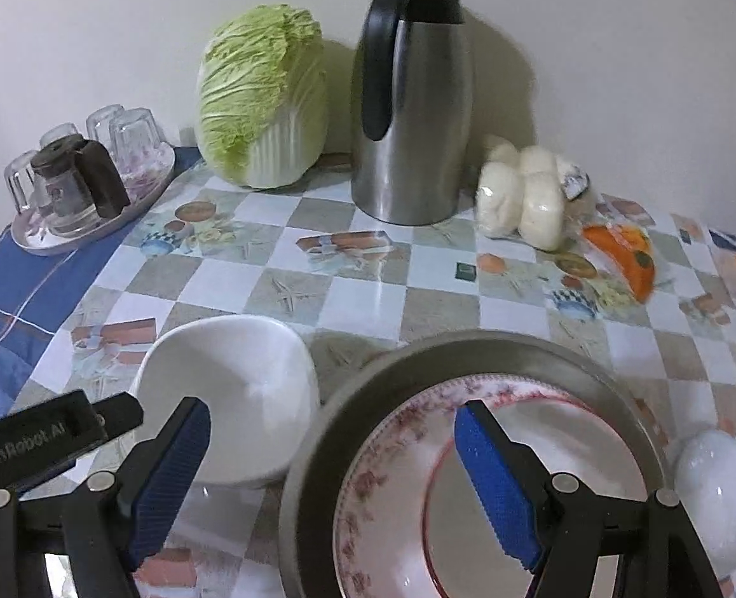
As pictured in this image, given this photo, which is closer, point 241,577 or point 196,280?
point 241,577

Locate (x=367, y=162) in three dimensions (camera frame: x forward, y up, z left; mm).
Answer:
(384, 139, -1)

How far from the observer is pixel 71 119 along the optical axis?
1.650 feet

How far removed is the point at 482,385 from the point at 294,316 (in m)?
0.166

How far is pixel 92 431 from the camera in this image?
0.317 ft

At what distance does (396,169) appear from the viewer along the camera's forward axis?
374 millimetres

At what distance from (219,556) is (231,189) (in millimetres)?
405

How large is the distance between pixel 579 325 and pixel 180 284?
1.235 feet

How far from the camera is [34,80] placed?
0.438 metres

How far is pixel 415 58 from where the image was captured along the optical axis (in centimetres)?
29.8

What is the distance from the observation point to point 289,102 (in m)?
0.348

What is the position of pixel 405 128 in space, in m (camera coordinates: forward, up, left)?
(0.344, 0.160, -0.038)

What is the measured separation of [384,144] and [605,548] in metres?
0.363

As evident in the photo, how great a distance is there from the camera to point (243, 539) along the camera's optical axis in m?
0.201

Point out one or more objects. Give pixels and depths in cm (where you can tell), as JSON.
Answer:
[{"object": "red-rimmed bowl", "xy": [479, 543], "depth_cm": 18.5}, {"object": "cabbage", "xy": [265, 97], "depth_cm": 33.4}, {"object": "white bowl", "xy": [234, 377], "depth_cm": 26.7}, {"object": "glass pot", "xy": [88, 186]}, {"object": "pale upturned bowl", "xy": [717, 491]}, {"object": "floral plate", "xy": [380, 472], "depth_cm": 19.7}]

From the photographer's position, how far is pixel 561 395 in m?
0.218

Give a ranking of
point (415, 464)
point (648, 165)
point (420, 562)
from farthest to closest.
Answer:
point (648, 165), point (415, 464), point (420, 562)

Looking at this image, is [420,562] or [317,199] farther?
[317,199]
